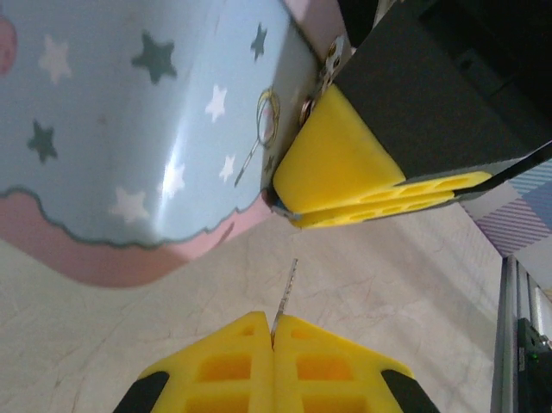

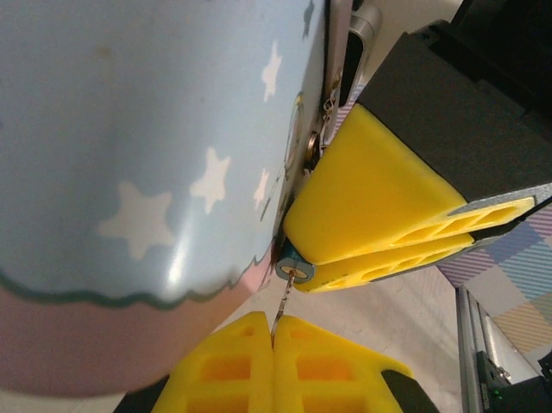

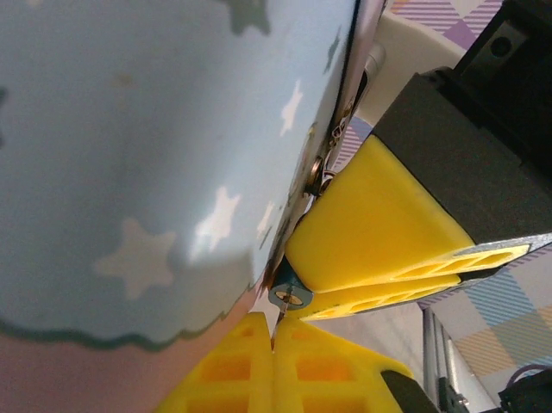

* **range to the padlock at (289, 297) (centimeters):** 10
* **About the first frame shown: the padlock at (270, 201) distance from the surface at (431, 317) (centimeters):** 29
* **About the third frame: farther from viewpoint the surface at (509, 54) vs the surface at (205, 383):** surface at (509, 54)
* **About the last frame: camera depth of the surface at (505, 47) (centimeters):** 10
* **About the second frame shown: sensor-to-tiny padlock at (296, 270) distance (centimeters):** 9
